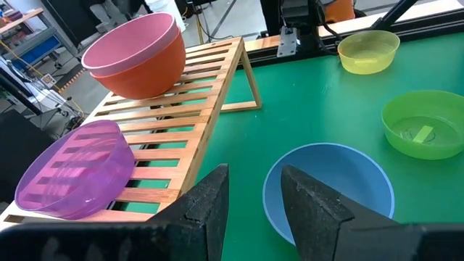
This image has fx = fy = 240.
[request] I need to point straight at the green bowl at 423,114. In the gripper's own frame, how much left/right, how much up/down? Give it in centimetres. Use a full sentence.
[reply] Aligning the claw with the green bowl at 423,114 in the tool frame takes 30.8 centimetres right and 5.0 centimetres down.
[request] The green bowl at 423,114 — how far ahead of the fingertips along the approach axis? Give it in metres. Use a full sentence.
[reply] The forward offset of the green bowl at 423,114 from the gripper's fingertips along the tool axis is 0.284 metres.
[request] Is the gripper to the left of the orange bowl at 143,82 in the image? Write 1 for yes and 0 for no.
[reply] 0
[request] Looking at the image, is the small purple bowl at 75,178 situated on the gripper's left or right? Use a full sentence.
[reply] Compared with the jaws, the small purple bowl at 75,178 is off to the left.
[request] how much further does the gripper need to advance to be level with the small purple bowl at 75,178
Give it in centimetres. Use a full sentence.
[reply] The small purple bowl at 75,178 lies ahead of the gripper tips, along the gripper axis, by 15.7 centimetres.
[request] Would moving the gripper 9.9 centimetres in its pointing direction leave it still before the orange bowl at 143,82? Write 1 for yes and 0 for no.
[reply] 1
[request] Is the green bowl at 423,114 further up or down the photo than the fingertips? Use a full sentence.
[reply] In the photo, the green bowl at 423,114 appears further up.
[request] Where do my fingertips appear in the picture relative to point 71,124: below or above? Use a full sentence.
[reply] The fingertips appear below point 71,124 in the picture.
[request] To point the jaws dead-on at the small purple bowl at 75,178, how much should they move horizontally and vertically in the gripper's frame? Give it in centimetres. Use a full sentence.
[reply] The in-plane displacement from the gripper axis to the small purple bowl at 75,178 amounts to 21.0 centimetres left and 9.8 centimetres down.
